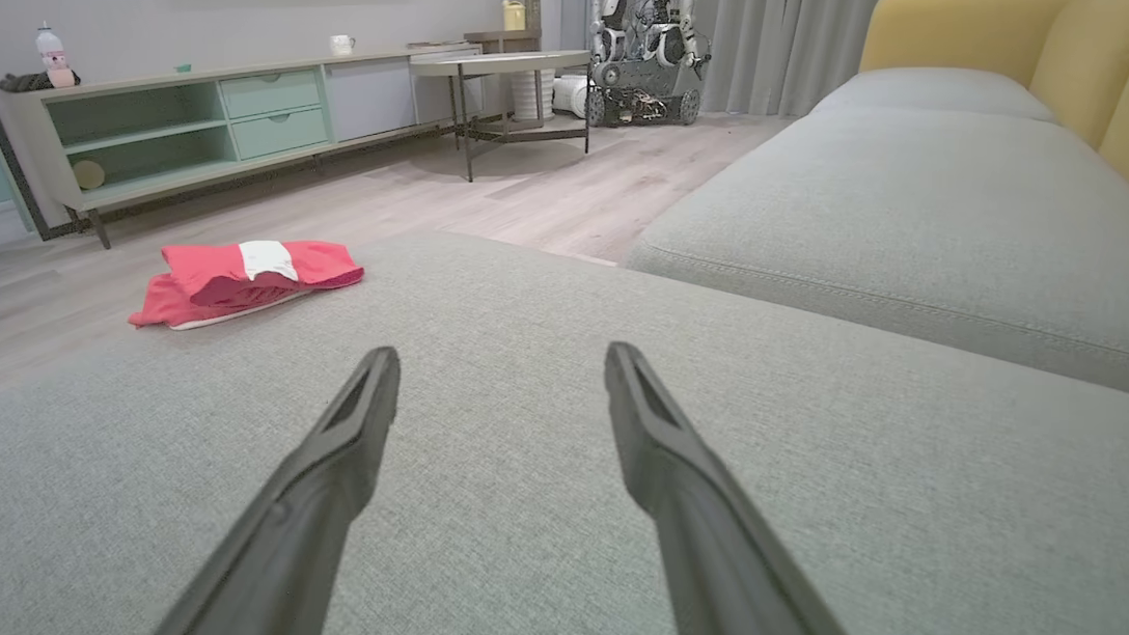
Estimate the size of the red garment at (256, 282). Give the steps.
True span ~ 18.3 cm
Opposite edges: (148, 289), (362, 276)
Span in pixels = sqrt((362 - 148)**2 + (289 - 276)**2) = 214 px
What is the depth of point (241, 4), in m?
2.07
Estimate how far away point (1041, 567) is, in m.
0.17
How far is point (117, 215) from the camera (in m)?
2.03
